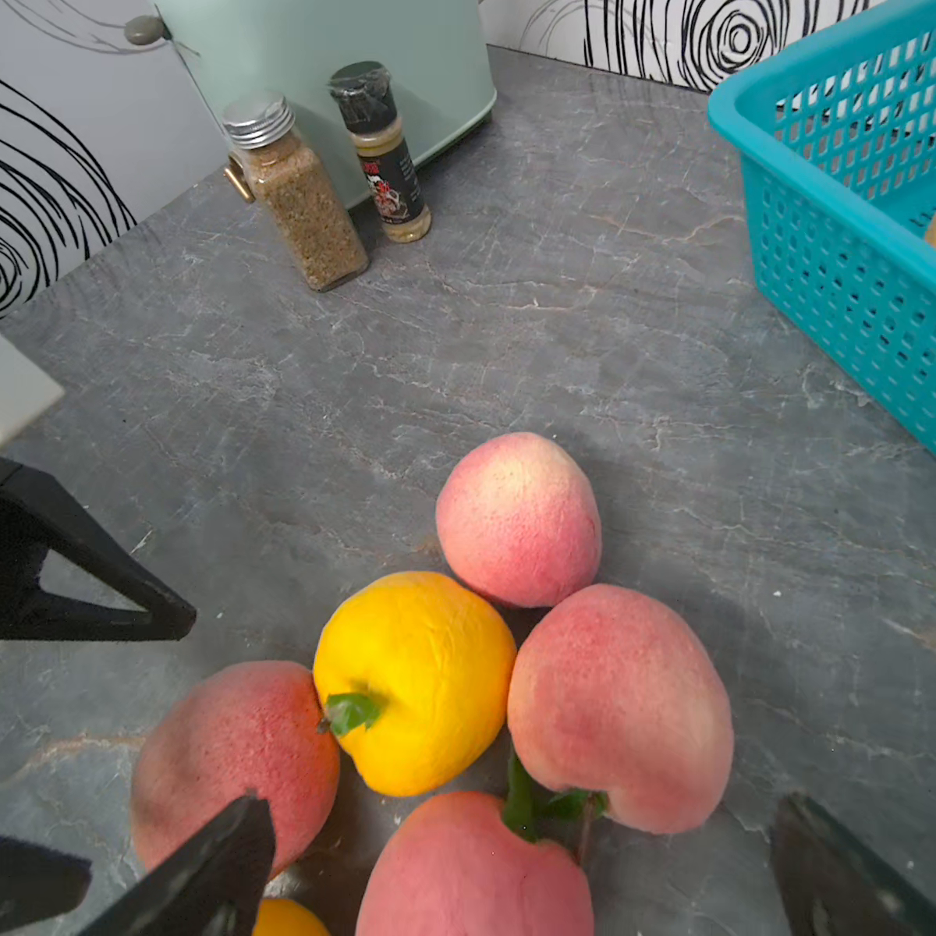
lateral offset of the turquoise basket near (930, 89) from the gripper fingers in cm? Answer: right 24.0 centimetres
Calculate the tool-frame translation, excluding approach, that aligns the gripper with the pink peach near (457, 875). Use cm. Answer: left 2.0 centimetres, down 8.2 centimetres
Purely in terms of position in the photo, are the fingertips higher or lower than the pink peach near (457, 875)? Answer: higher
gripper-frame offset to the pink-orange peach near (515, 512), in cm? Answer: left 0.4 centimetres, down 2.2 centimetres, forward 11.9 centimetres
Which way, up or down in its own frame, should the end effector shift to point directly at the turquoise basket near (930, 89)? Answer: up
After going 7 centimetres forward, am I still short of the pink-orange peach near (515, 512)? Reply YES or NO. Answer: YES
